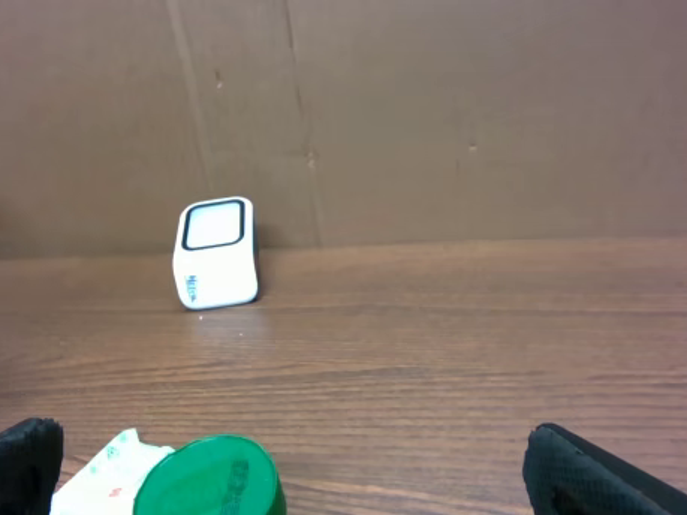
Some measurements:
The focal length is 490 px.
Should the hand be moved left or right to match up with the green lid at <211, 491>?
left
With 20 cm more along my pointing direction, would I still be short of the green lid at <211, 491>?
nope
